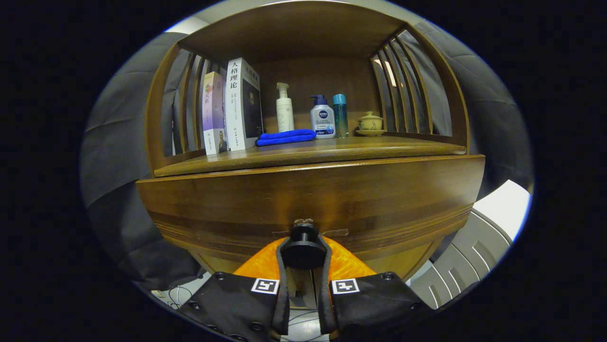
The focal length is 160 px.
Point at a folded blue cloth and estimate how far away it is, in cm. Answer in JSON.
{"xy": [285, 137], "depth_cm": 33.3}
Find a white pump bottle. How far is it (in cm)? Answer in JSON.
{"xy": [284, 112], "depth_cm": 37.5}
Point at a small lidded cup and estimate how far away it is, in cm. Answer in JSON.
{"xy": [370, 123], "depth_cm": 37.8}
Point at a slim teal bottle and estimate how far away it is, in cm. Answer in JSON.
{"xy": [339, 114], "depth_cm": 37.5}
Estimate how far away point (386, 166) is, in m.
0.121
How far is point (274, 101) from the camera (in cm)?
45.4
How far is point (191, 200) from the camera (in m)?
0.139
